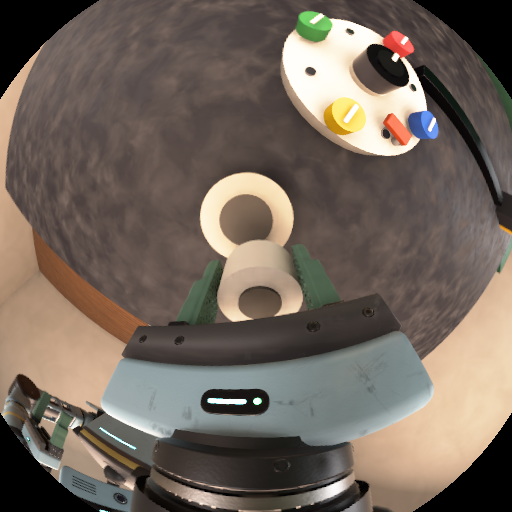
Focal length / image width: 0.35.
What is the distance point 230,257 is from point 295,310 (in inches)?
2.50

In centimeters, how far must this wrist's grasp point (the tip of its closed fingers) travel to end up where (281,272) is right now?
4.5

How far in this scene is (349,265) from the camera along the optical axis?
25.3cm

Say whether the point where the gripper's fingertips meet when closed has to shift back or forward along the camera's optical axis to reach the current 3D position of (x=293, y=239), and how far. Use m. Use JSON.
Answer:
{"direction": "forward", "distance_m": 0.084}

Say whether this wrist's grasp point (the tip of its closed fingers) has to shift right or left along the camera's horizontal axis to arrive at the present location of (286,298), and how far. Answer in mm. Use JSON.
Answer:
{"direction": "right", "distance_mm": 20}

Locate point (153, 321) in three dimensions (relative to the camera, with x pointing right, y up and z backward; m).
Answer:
(-0.218, -0.140, -0.325)

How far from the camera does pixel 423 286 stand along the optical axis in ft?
0.90

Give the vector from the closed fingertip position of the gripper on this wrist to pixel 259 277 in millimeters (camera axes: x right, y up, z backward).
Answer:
(1, -8, 40)

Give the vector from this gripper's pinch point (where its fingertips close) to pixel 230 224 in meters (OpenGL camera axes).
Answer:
(-0.027, 0.037, -0.026)

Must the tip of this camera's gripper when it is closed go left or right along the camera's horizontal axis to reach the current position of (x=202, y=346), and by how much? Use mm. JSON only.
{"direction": "left", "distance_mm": 20}

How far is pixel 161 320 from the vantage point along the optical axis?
12.65 inches

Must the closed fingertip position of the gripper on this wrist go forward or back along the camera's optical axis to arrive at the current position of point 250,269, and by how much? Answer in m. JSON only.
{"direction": "back", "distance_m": 0.043}

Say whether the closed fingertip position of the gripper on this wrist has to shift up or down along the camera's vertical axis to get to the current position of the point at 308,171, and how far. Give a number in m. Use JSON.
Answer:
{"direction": "up", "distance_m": 0.107}

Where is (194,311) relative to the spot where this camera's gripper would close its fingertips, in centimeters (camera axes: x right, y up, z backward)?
(-3.6, -2.6, 5.7)

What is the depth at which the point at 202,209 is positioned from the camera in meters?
0.17

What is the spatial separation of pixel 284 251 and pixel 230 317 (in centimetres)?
6.6

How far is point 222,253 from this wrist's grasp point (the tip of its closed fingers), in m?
0.06

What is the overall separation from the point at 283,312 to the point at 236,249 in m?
0.06

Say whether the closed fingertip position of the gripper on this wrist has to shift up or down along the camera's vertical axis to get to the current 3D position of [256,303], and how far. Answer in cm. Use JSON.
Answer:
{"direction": "down", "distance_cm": 2.7}

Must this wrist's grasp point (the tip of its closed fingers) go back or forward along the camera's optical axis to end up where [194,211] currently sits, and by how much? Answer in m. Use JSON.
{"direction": "forward", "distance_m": 0.068}
